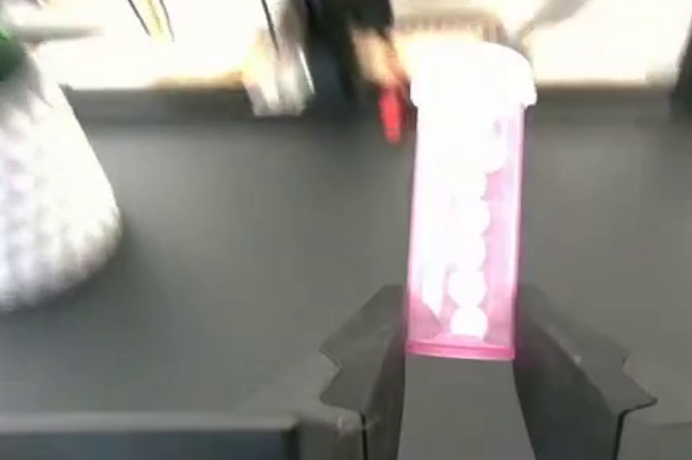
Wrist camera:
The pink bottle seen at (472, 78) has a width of 2.1 cm.
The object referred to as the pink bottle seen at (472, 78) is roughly 6.1 cm long.
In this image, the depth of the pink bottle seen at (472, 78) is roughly 10.2 cm.
